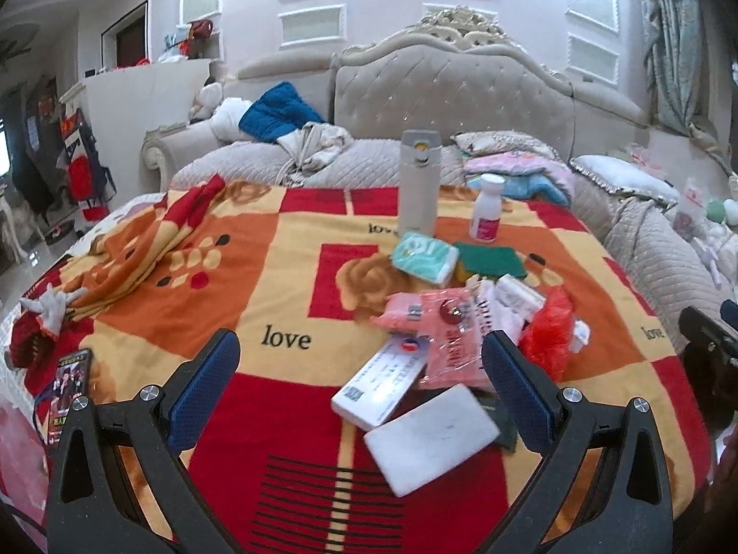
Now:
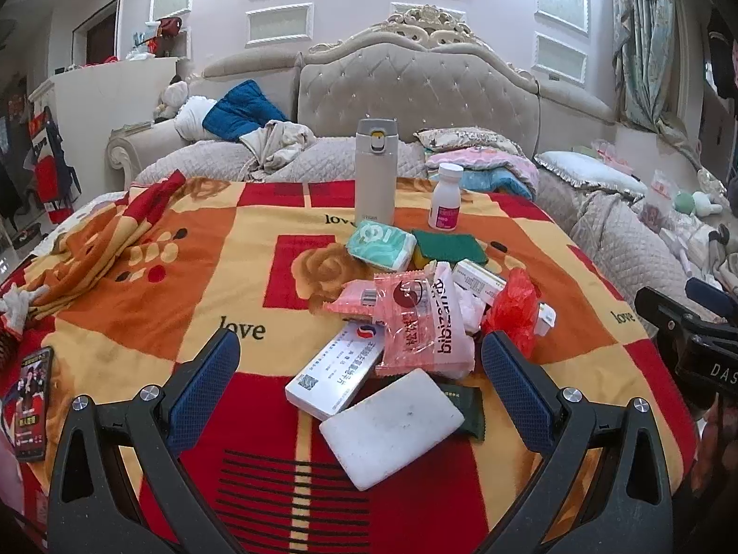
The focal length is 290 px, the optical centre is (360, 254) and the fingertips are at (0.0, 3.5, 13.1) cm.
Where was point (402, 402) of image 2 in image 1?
[442, 415]
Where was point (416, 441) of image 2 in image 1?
[453, 452]
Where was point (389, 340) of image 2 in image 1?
[433, 355]
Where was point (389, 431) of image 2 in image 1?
[428, 442]
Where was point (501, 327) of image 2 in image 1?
[537, 343]
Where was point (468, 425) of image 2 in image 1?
[502, 438]
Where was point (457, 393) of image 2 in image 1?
[494, 407]
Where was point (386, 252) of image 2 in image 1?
[429, 265]
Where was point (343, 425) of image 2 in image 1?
[385, 435]
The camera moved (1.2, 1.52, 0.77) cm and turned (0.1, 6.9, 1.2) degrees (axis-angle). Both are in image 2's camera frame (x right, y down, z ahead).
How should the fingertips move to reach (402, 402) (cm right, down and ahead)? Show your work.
In image 1: (442, 415)
Lens distortion: too large to triangulate
Depth by eye ≈ 17.9 cm
Right of the camera ≈ 2.8 cm
Down from the camera ≈ 10.2 cm
Offset = (right, down, depth) - fingertips = (2.8, 10.2, 17.9) - (0.0, 3.5, 13.1) = (2.8, 6.7, 4.8) cm
Would closing now pinch that exact spot? no
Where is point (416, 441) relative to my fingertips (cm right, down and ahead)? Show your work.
In image 1: (453, 452)
Lens distortion: too large to triangulate
Depth by eye ≈ 15.7 cm
Right of the camera ≈ 3.6 cm
Down from the camera ≈ 12.2 cm
Offset = (right, down, depth) - fingertips = (3.6, 12.2, 15.7) - (0.0, 3.5, 13.1) = (3.6, 8.7, 2.6) cm
Would closing now pinch that exact spot? no
